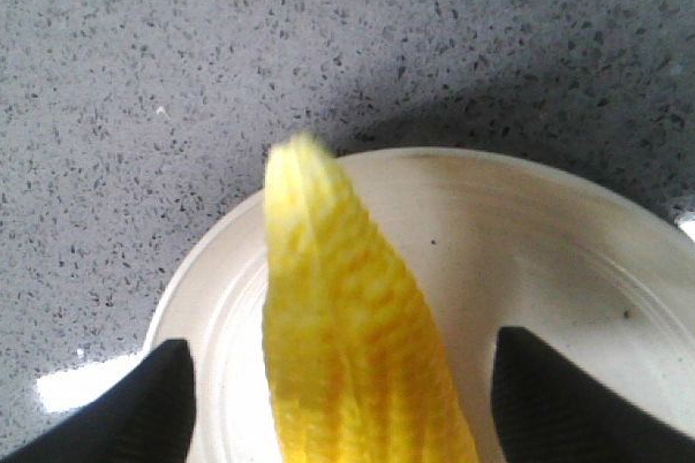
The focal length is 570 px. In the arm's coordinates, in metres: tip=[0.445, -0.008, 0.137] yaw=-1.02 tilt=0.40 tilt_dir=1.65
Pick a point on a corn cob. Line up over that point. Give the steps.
Corn cob: pixel (356, 378)
Spot straight below the gripper: (355, 356)
Offset right in the image ≈ 0.000 m
Offset up in the image ≈ -0.005 m
Image right, in the arm's axes = (cos(yaw), sin(yaw)) = (cos(-1.02), sin(-1.02)) = (0.523, -0.852)
Image up, in the arm's axes = (-sin(yaw), cos(yaw)) = (0.852, 0.523)
Move = offset right × image right + offset up × image up = 0.000 × (0.523, -0.852) + (-0.005) × (0.852, 0.523) = (-0.004, -0.003) m
Goal = tip + move = (0.445, -0.008) + (-0.004, -0.003) = (0.441, -0.011) m
Distance to move = √((-0.004)² + (-0.003)²) = 0.005 m
Lined up before the move (within 0.02 m)? 0.005 < 0.02, so yes
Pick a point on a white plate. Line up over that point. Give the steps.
White plate: pixel (541, 228)
Spot straight below the gripper: (355, 356)
Offset right in the image ≈ 0.037 m
Offset up in the image ≈ 0.023 m
Image right, in the arm's axes = (cos(yaw), sin(yaw)) = (cos(-1.02), sin(-1.02)) = (0.523, -0.852)
Image up, in the arm's axes = (-sin(yaw), cos(yaw)) = (0.852, 0.523)
Move = offset right × image right + offset up × image up = 0.037 × (0.523, -0.852) + 0.023 × (0.852, 0.523) = (0.039, -0.019) m
Goal = tip + move = (0.445, -0.008) + (0.039, -0.019) = (0.484, -0.027) m
Distance to move = √(0.039² + (-0.019)²) = 0.043 m
Lined up before the move (within 0.02 m)? 0.043 ≥ 0.02, so no
